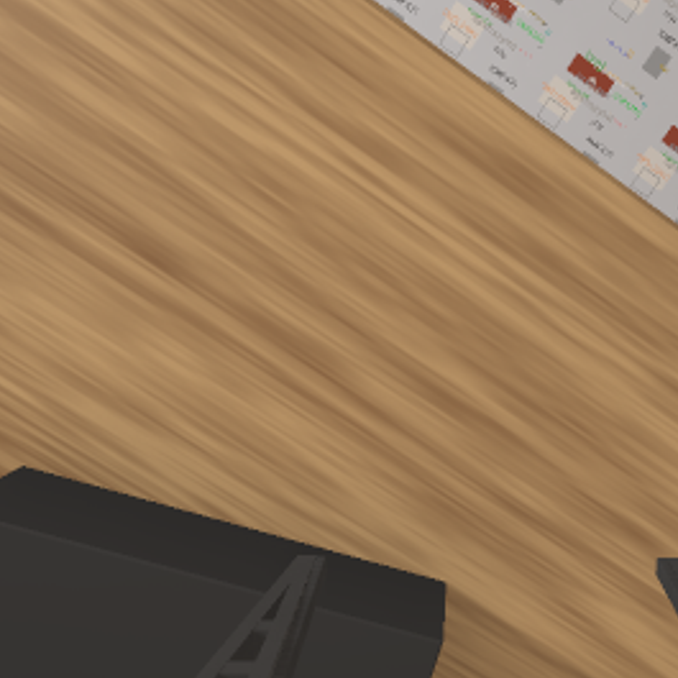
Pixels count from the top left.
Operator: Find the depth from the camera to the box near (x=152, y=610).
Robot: 205 mm
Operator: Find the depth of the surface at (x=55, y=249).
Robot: 232 mm
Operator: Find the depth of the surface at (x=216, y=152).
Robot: 219 mm
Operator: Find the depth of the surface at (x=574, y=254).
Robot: 204 mm
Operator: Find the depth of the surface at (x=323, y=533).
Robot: 232 mm
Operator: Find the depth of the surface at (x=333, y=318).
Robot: 220 mm
